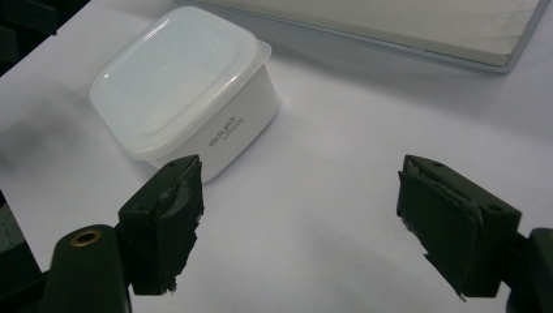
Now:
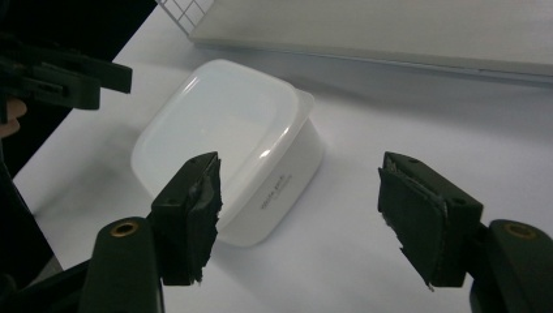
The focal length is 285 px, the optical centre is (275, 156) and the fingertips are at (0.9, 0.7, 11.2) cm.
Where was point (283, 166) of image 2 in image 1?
[234, 106]
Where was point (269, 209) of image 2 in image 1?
[217, 147]
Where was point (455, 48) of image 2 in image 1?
[407, 28]
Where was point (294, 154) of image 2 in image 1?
[247, 99]
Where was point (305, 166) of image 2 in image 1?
[258, 114]
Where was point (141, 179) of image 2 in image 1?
[98, 108]
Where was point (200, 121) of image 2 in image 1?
[163, 60]
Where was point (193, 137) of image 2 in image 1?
[154, 74]
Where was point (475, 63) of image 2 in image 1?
[424, 43]
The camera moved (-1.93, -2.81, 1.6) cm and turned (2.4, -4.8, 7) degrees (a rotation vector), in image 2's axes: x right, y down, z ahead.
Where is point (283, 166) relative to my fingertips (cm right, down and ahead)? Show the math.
Same point in image 1: (234, 106)
Lens distortion: small
Without the rotation = (234, 106) rotated by (-2.4, 4.8, -7) degrees = (253, 122)
Shift in y = 122 - 166 = -44 px
Pixels from centre = 122 - 156 = -34 px
Depth = (focal length * move down - pixels from centre * move ahead) / shift = (285 * (-2.81) - (-34) * 1.6) / (-44) = (-800.85 - (-54.4)) / (-44) = -746.45 / (-44) = 17.0 cm
Right of the camera = (x - centre x) * depth / focal length = (283 - 275) * 17.0 / 285 = 0.5 cm
Down from the camera = (y - centre y) * depth / focal length = (166 - 156) * 17.0 / 285 = 0.6 cm
Offset = (right, down, depth) - fingertips = (0.5, 0.6, 17.0) - (0.9, 0.7, 11.2) = (-0.4, -0.1, 5.8) cm
If I closed now, would that point be between the fingertips? no
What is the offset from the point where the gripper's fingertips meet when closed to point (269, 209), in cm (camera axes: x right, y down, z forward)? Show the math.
Same point in image 1: (217, 147)
Lens distortion: small
Without the rotation = (217, 147) rotated by (-2.4, 4.8, -7) degrees = (242, 165)
Shift in y = 165 - 209 = -44 px
Pixels from centre = 165 - 156 = 9 px
Depth = (focal length * move down - pixels from centre * move ahead) / shift = (285 * (-2.81) - 9 * 1.6) / (-44) = (-800.85 - 14.4) / (-44) = -815.25 / (-44) = 18.5 cm
Right of the camera = (x - centre x) * depth / focal length = (269 - 275) * 18.5 / 285 = -0.4 cm
Down from the camera = (y - centre y) * depth / focal length = (209 - 156) * 18.5 / 285 = 3.4 cm
Offset = (right, down, depth) - fingertips = (-0.4, 3.4, 18.5) - (0.9, 0.7, 11.2) = (-1.3, 2.7, 7.3) cm
If I closed now, would that point be between the fingertips? no
